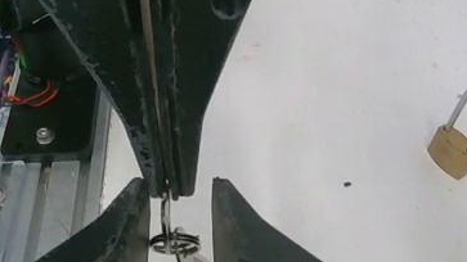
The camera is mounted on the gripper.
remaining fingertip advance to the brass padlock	12.1 centimetres
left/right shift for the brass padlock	right: 17.8 centimetres
